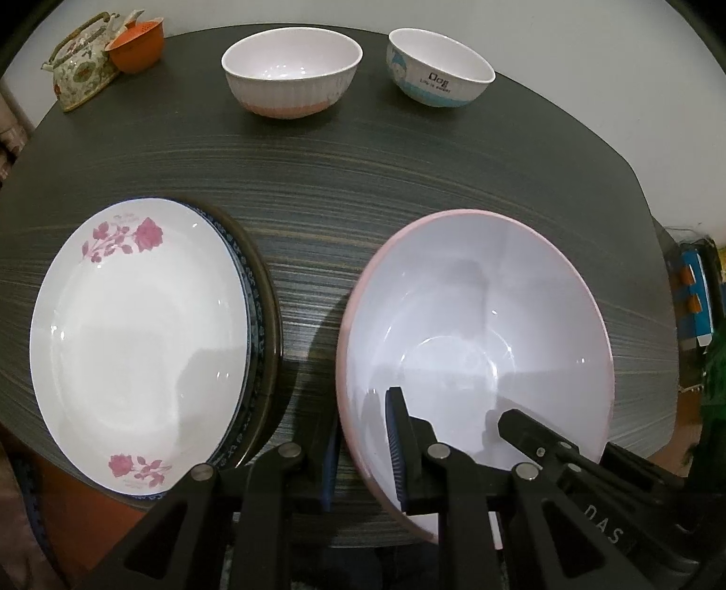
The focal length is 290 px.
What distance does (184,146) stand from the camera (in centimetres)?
20.2

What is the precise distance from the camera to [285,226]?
196mm

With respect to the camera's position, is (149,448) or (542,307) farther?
(542,307)

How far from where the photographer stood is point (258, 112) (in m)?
0.198

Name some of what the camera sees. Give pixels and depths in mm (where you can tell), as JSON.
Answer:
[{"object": "dark streaked table", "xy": [369, 190], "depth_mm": 218}, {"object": "blue-patterned plate", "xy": [255, 322]}, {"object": "large pink bowl", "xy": [477, 341], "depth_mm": 171}]

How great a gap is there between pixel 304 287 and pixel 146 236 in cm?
11.5

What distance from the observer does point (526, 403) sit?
0.150 metres

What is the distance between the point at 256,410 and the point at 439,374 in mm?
104

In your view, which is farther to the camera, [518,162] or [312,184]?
[518,162]

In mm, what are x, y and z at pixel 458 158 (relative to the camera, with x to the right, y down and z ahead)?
(91, -134, 251)

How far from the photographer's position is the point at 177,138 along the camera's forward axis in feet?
0.667

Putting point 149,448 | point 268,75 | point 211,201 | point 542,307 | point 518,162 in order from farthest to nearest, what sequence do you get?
point 518,162, point 268,75, point 211,201, point 542,307, point 149,448

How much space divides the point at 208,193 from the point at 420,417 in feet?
0.706

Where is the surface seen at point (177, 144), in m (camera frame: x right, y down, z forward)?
(-0.168, -0.141, 0.202)

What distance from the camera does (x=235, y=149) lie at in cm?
20.9

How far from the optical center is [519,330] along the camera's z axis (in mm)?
164

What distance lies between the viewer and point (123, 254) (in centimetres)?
14.8

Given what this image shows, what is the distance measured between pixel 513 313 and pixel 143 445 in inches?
9.39
